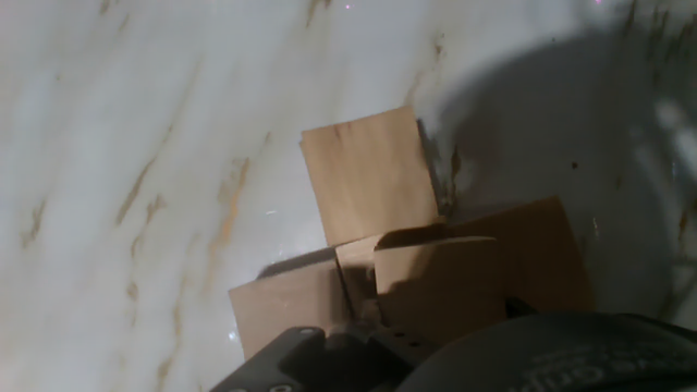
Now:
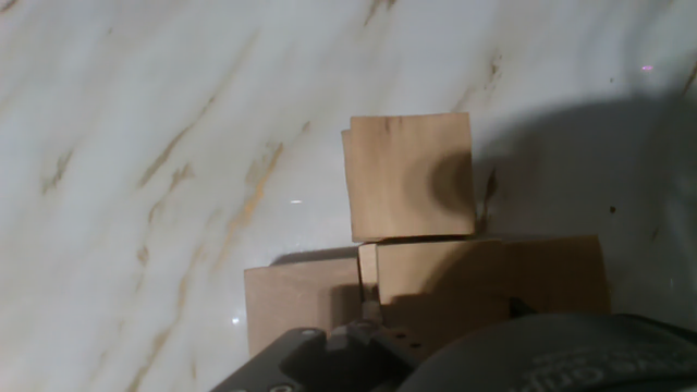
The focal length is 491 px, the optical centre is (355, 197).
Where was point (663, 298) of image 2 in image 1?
[635, 241]
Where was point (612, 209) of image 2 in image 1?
[574, 165]
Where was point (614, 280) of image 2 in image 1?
[586, 232]
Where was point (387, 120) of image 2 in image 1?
[336, 128]
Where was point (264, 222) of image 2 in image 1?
[243, 238]
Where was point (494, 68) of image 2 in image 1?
[439, 48]
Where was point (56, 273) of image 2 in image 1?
[50, 324]
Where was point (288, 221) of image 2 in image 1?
[266, 233]
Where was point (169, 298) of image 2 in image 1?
[165, 328]
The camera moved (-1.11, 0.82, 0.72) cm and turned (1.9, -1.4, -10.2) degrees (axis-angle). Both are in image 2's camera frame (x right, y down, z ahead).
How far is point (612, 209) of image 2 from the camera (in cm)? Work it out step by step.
Match in image 1: (574, 165)
Lens distortion: small
Without the rotation = (574, 165) rotated by (-1.9, 1.4, 10.2) degrees = (589, 222)
Shift in x = 589 − 612 = -23 px
Pixels from centre = 589 − 355 = 234 px
Depth = (focal length × move right − pixels from centre × move ahead) / shift = (491 × (-1.11) − 234 × 0.72) / (-23) = (-545.01 − 168.48) / (-23) = -713.49 / (-23) = 31.0 cm
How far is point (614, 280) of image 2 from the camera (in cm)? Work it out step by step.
Match in image 1: (586, 232)
Lens distortion: small
Without the rotation = (586, 232) rotated by (-1.9, 1.4, 10.2) degrees = (590, 291)
Shift in x = 590 − 614 = -24 px
Pixels from centre = 590 − 355 = 235 px
Depth = (focal length × move right − pixels from centre × move ahead) / shift = (491 × (-1.11) − 235 × 0.72) / (-24) = (-545.01 − 169.2) / (-24) = -714.21 / (-24) = 29.8 cm
